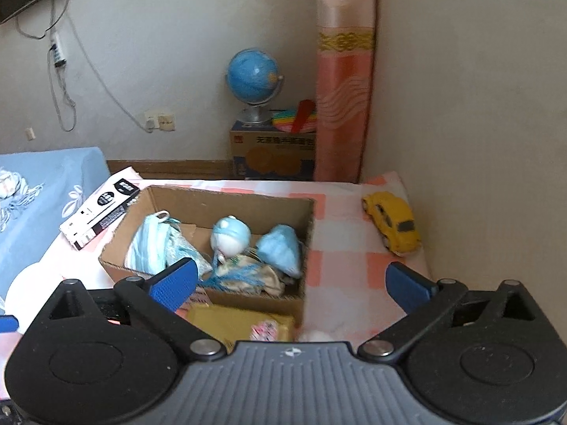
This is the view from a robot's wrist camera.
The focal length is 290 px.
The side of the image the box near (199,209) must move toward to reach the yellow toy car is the right.
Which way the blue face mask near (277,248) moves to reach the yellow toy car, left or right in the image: right.
